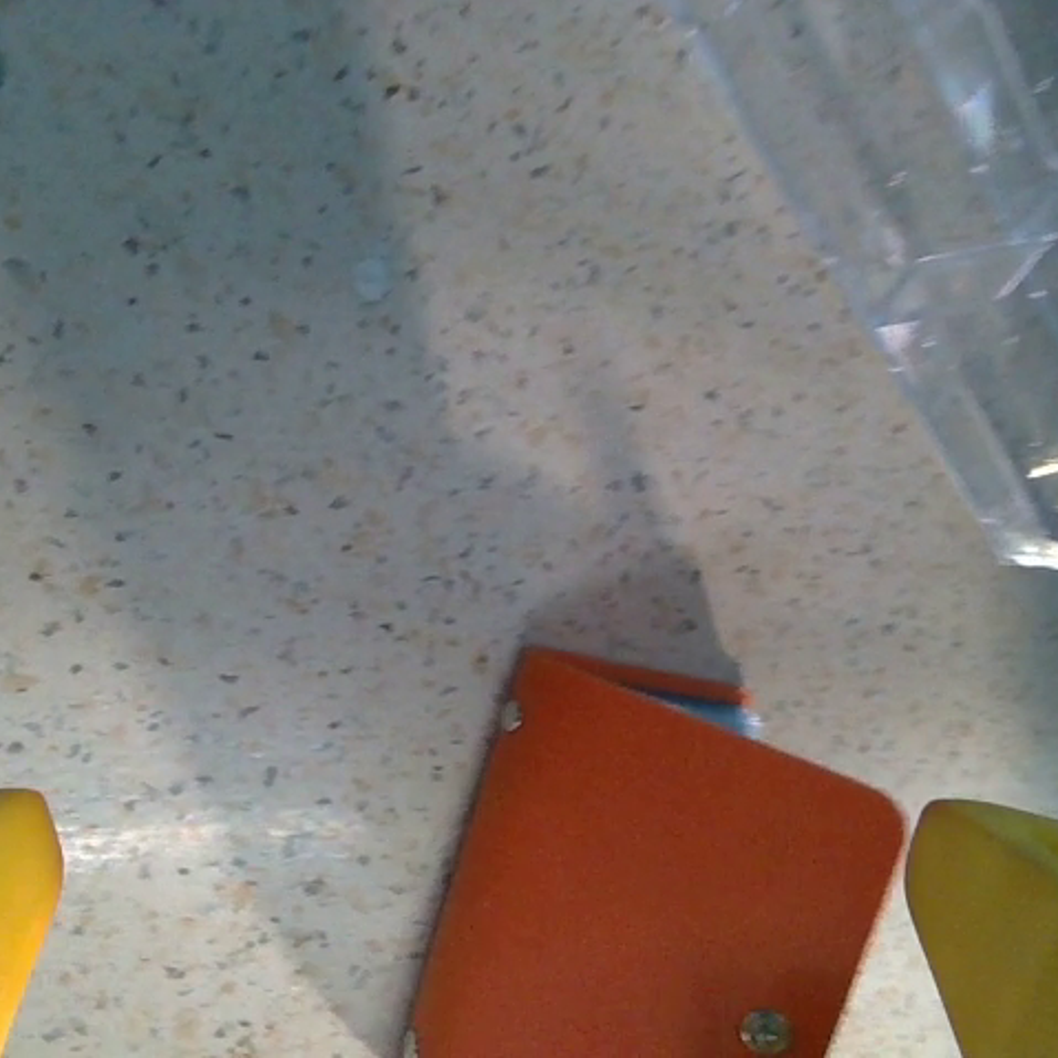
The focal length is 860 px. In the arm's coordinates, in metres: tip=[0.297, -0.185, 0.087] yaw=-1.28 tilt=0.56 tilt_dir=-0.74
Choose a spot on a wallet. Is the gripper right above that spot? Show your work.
Wallet: at (646, 882)
Going straight down, the gripper lands at: (287, 640)
Error right in the picture ~ 0.054 m
Error up in the picture ~ -0.044 m
Picture right, in the arm's axes = (cos(yaw), sin(yaw)) = (cos(-1.28), sin(-1.28)) = (0.287, -0.958)
Picture up, in the arm's axes = (-sin(yaw), cos(yaw)) = (0.958, 0.287)
Move = error right * picture right + error up * picture up = 0.054 * (0.287, -0.958) + (-0.044) * (0.958, 0.287) = (-0.027, -0.064) m
Goal = tip + move = (0.297, -0.185) + (-0.027, -0.064) = (0.270, -0.249) m
Length of the move = sqrt((-0.027)**2 + (-0.064)**2) = 0.069 m
Lined up (within 0.02 m)? 0.069 >= 0.02, so no
